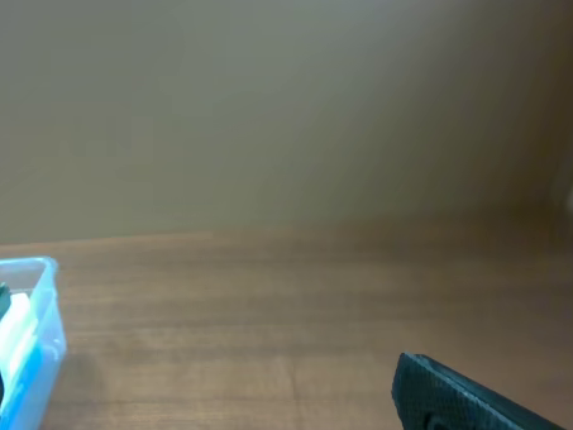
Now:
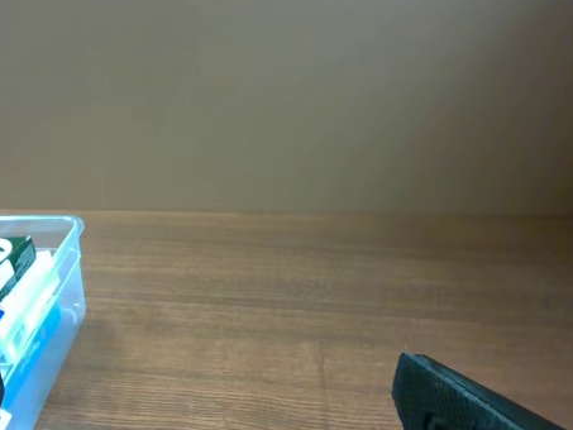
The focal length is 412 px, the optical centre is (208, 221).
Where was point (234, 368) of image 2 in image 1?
[212, 389]
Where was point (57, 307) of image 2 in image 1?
[38, 347]
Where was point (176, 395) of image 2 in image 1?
[159, 421]
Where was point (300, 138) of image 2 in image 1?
[260, 156]
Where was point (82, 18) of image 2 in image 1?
[39, 57]
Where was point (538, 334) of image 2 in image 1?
[487, 326]
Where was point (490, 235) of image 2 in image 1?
[443, 233]
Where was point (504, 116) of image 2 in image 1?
[445, 122]
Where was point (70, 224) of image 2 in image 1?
[43, 264]
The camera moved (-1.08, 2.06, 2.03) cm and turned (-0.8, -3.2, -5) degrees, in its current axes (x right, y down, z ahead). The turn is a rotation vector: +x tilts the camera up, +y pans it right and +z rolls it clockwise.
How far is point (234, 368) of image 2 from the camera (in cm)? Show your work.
In image 1: (212, 389)
Lens distortion: small
With the camera's turn undone = (212, 389) rotated by (0.8, 3.2, 5) degrees = (221, 383)
Parallax in y = 383 - 368 = 15 px
Pixels from centre = 383 - 221 = 162 px
Depth = (focal length * move down - pixels from centre * move ahead) / parallax = (412 * 2.06 - 162 * 2.03) / 15 = (848.72 - 328.86) / 15 = 519.86 / 15 = 34.7 cm
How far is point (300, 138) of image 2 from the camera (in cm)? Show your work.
In image 1: (260, 156)
Lens distortion: small
With the camera's turn undone = (260, 156) rotated by (0.8, 3.2, 5) degrees = (289, 155)
Parallax in y = 155 - 138 = 17 px
Pixels from centre = 155 - 221 = -66 px
Depth = (focal length * move down - pixels from centre * move ahead) / parallax = (412 * 2.06 - (-66) * 2.03) / 17 = (848.72 - (-133.98)) / 17 = 982.7 / 17 = 57.8 cm
